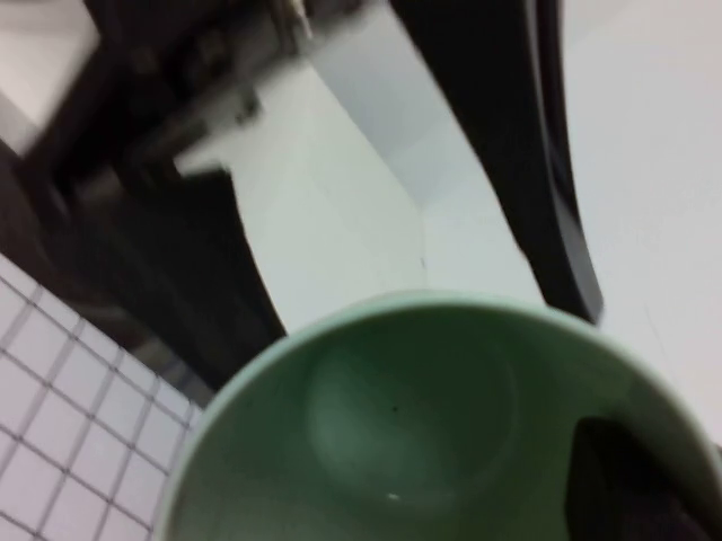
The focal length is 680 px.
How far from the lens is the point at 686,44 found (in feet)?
3.176

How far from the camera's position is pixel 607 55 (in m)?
1.049

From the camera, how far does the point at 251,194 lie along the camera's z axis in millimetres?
810

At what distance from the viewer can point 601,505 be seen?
0.301 ft

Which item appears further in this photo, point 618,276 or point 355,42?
point 355,42

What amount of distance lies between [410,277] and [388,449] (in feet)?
3.137

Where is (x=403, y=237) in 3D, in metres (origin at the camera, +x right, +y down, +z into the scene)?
(0.087, -0.073, 1.170)

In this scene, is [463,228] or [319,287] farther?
[463,228]

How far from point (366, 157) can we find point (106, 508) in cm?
83.9

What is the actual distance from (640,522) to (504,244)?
3.179 feet

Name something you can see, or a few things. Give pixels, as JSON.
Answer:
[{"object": "cup", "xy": [406, 418]}]

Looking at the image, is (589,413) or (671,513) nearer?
(671,513)

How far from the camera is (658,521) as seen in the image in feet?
0.267

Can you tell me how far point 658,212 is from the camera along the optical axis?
84.2 cm

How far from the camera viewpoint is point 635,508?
0.084 meters

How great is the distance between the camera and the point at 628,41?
1.038 m

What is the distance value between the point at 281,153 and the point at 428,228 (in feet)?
1.117

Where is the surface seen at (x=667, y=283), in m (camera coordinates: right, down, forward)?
(0.356, 0.004, 0.778)
